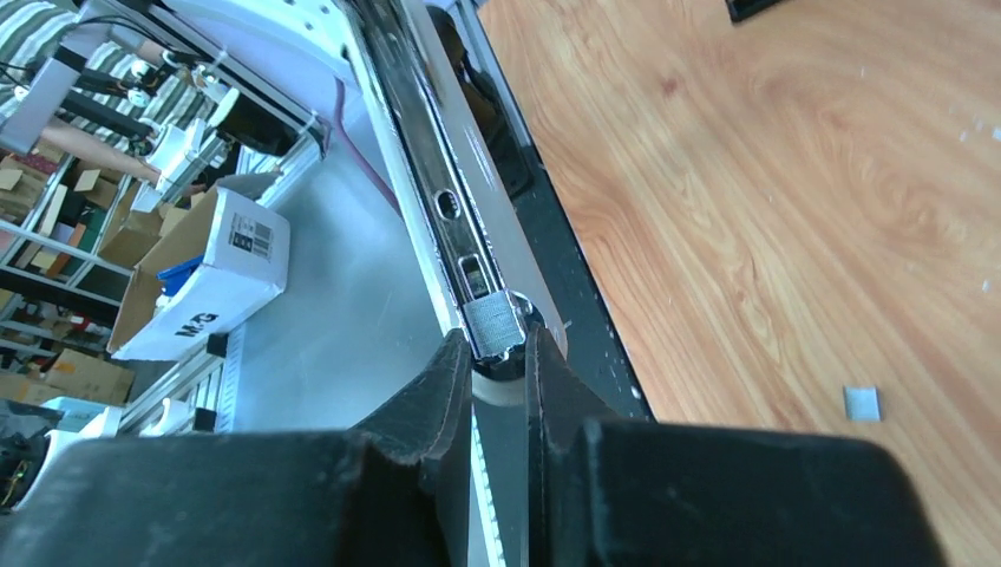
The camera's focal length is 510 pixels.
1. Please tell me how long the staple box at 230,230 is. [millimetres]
272 mm
